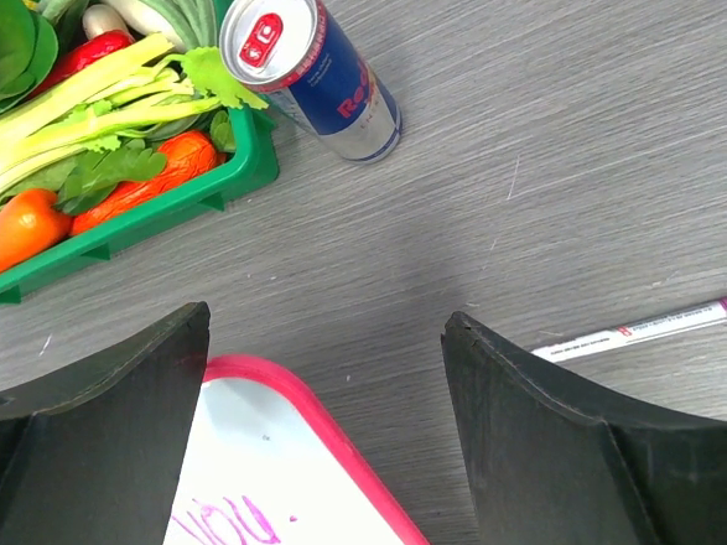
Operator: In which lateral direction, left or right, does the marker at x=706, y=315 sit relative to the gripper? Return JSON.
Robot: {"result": "right"}
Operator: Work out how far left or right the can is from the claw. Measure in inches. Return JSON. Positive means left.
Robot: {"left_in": 0.7}
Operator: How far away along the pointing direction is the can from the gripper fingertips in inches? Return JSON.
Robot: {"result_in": 5.1}
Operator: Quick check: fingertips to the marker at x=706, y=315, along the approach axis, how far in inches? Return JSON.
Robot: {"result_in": 2.1}
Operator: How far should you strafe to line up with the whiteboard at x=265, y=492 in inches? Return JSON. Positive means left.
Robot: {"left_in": 0.8}
